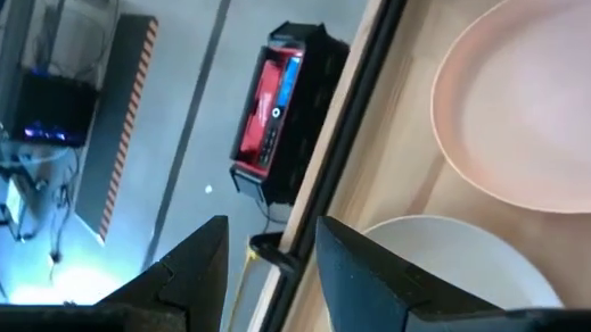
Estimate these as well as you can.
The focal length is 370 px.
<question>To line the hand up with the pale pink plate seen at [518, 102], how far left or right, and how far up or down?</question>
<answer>right: 229mm, then up: 1mm</answer>
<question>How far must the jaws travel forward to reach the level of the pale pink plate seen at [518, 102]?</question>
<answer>224mm</answer>
